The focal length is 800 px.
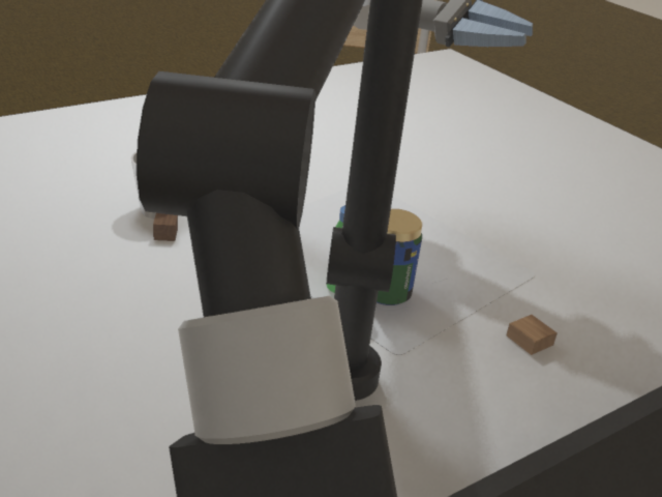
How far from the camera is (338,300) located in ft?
2.88

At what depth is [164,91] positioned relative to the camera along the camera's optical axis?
1.083 feet

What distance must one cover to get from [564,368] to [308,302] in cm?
76.3

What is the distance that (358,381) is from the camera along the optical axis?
2.977ft

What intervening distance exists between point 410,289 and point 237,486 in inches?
30.27

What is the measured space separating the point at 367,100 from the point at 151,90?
0.46 metres

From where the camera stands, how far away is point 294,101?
13.02 inches

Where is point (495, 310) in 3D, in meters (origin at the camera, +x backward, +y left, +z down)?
(-1.107, -0.226, 0.084)

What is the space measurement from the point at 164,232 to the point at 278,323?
87.9 cm

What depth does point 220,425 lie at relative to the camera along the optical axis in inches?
12.55

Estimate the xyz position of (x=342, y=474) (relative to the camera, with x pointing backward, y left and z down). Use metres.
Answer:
(-0.327, -0.005, 0.092)

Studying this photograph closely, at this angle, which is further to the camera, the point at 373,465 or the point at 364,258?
the point at 364,258

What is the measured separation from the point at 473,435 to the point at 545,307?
294mm

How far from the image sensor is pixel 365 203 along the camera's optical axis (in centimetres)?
80.9

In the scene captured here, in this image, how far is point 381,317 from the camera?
3.495ft

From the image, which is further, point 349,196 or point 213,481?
point 349,196

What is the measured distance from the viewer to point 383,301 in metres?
1.08

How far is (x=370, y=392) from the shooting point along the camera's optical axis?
93.0 cm

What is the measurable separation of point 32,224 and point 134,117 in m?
0.42

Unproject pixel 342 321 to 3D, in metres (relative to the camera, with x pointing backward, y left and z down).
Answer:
(-0.884, -0.013, 0.080)
